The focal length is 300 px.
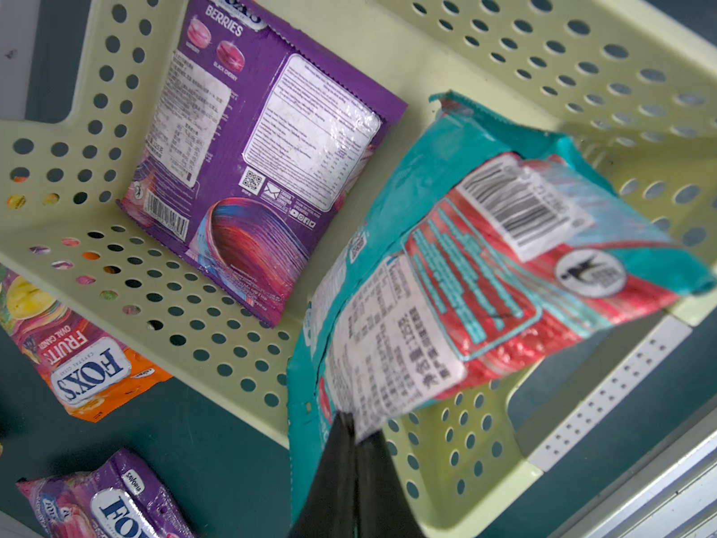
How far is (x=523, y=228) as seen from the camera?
66mm

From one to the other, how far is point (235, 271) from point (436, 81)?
0.161 m

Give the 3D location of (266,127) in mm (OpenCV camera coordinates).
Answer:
(-51, -73, 165)

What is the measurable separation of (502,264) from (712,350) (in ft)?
0.748

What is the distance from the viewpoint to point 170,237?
204 mm

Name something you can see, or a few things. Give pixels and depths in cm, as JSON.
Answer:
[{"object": "purple candy bag", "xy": [257, 176], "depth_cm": 17.6}, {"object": "teal-and-red candy bag", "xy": [467, 288], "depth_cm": 6.8}, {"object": "pale yellow-green basket", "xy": [48, 260], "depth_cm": 16.0}]

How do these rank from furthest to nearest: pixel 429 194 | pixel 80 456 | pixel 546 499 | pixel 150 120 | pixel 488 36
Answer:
pixel 80 456 → pixel 546 499 → pixel 150 120 → pixel 488 36 → pixel 429 194

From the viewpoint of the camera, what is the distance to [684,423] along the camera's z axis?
20.4cm

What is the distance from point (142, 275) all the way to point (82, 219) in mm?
55

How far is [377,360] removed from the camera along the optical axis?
76 millimetres

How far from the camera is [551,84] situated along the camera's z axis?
0.137 meters

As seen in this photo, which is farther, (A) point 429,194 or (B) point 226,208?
(B) point 226,208

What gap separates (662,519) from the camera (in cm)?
22.4

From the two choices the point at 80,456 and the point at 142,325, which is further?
the point at 80,456

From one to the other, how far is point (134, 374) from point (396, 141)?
26.3 cm

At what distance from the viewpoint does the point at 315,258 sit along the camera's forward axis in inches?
8.10

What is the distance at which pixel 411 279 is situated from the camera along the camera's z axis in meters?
0.080

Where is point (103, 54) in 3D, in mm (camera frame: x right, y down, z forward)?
(-134, -106, 155)
